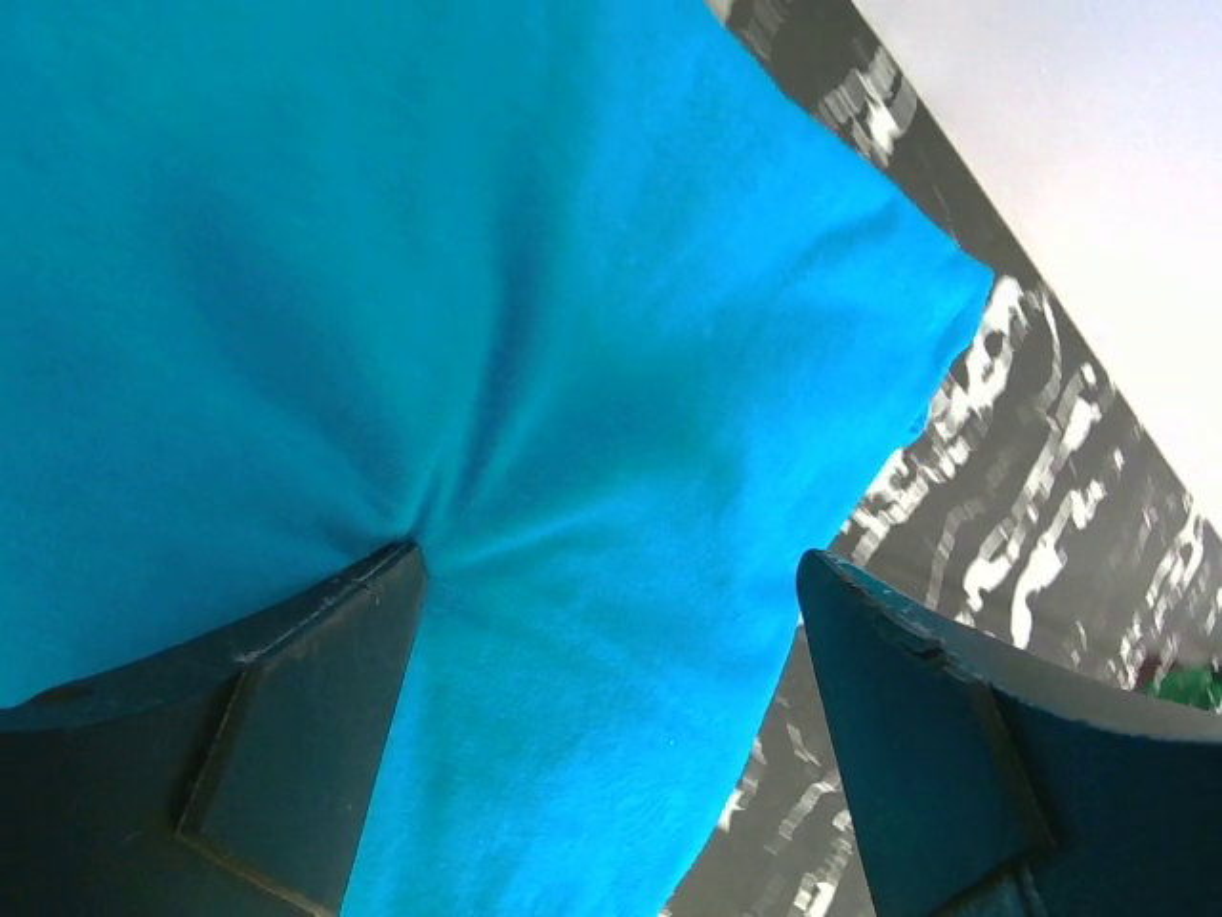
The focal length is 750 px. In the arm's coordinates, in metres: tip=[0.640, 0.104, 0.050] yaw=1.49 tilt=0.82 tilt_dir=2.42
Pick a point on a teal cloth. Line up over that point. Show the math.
Teal cloth: pixel (503, 285)
Spot straight below the gripper: (569, 541)
Error right in the picture ≈ -0.013 m
Error up in the picture ≈ 0.053 m
Picture right, in the arm's axes = (cos(yaw), sin(yaw)) = (cos(1.49), sin(1.49)) = (0.081, 0.997)
Picture up, in the arm's axes = (-sin(yaw), cos(yaw)) = (-0.997, 0.081)
Move = error right × picture right + error up × picture up = -0.013 × (0.081, 0.997) + 0.053 × (-0.997, 0.081) = (-0.054, -0.009) m
Target = tip + move = (0.640, 0.104) + (-0.054, -0.009) = (0.586, 0.095) m
Length of the move = √((-0.054)² + (-0.009)²) = 0.055 m
Lined up before the move (within 0.02 m)? 0.055 ≥ 0.02, so no
